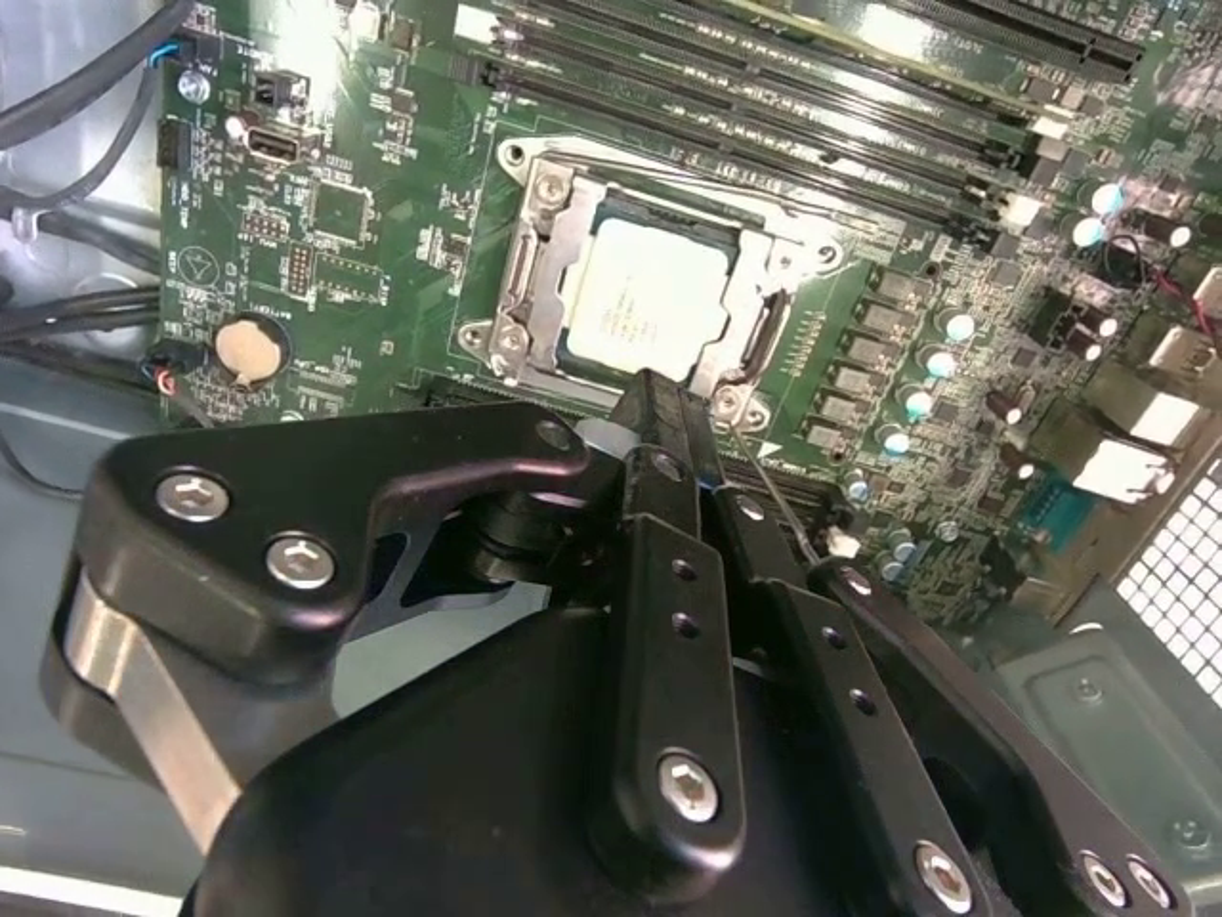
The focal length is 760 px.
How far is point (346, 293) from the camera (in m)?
0.233
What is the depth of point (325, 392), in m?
0.250
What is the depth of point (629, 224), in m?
0.214
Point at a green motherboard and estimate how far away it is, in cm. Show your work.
Location: (884, 224)
Opposite edges: (163, 309), (1207, 309)
Size in the image = 1207 − 163 = 1044 px
True size ≈ 31.4 cm
Distance from the camera = focal length × true size / size in the image = 760 × 31.4 / 1044 = 22.9 cm
